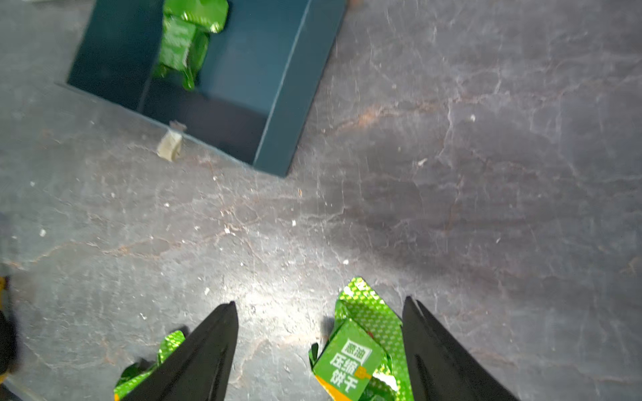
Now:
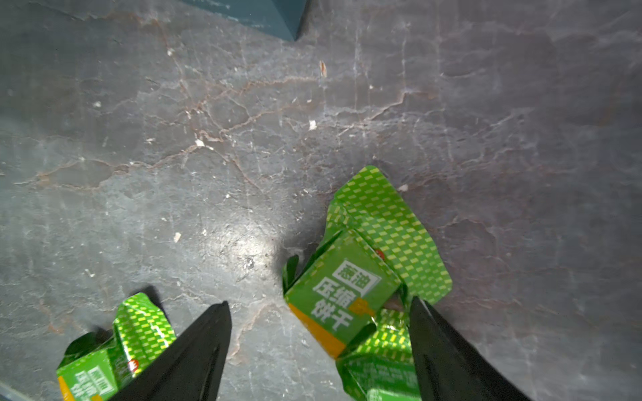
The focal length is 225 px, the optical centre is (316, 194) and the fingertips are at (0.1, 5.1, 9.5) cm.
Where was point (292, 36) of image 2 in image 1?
[283, 174]
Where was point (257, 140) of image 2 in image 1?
[262, 230]
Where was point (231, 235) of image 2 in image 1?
[242, 290]
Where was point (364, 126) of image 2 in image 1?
[323, 225]
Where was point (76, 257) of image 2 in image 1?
[135, 304]
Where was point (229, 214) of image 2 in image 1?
[242, 276]
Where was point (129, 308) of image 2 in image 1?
[169, 342]
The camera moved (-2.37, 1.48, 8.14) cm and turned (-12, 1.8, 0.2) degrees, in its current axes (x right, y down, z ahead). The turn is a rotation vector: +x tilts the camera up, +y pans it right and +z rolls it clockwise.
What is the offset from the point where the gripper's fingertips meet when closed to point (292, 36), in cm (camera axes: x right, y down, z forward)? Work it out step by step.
Same point in image 1: (283, 174)
Lens distortion: small, but non-square pixels can throw off triangulation
Depth by eye ~ 10.4 cm
Right of the camera ~ -1.1 cm
Down from the camera ~ -6.8 cm
From the fingertips = (right, down, depth) - fingertips = (-1.1, -6.8, 10.4) - (0.1, 5.1, 9.5) = (-1.2, -11.9, 0.9) cm
Between the fingers? no
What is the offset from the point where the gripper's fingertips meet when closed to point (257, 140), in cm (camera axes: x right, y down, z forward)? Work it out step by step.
Same point in image 1: (262, 230)
Lens distortion: small, but non-square pixels can throw off triangulation
Depth by eye ~ 11.9 cm
Right of the camera ~ -3.1 cm
Down from the camera ~ -2.7 cm
From the fingertips = (right, down, depth) - fingertips = (-3.1, -2.7, 11.9) - (0.1, 5.1, 9.5) = (-3.2, -7.8, 2.4) cm
Between the fingers? no
